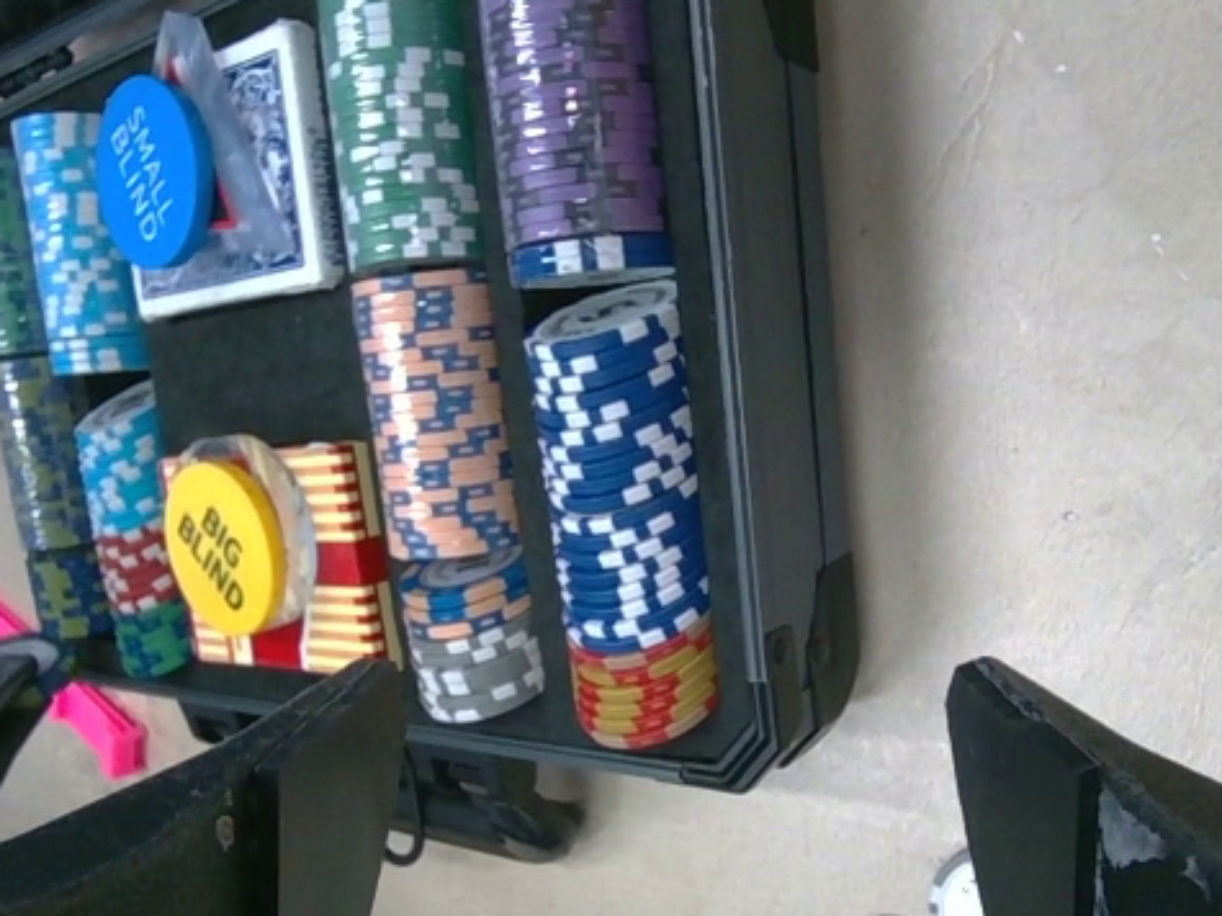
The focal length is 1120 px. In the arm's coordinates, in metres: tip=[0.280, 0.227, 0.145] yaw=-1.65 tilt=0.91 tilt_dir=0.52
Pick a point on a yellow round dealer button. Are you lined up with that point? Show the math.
Yellow round dealer button: pixel (222, 536)
Spot straight below the gripper: (1022, 547)
Error right in the image ~ -0.195 m
Error up in the image ~ -0.004 m
Image right, in the arm's axes = (cos(yaw), sin(yaw)) = (cos(-1.65), sin(-1.65)) = (-0.079, -0.997)
Image up, in the arm's axes = (-sin(yaw), cos(yaw)) = (0.997, -0.079)
Move = error right * image right + error up * image up = -0.195 * (-0.079, -0.997) + (-0.004) * (0.997, -0.079) = (0.011, 0.195) m
Goal = tip + move = (0.280, 0.227) + (0.011, 0.195) = (0.291, 0.422) m
Distance to move = sqrt(0.011**2 + 0.195**2) = 0.195 m
Lined up (within 0.02 m)? 0.195 >= 0.02, so no
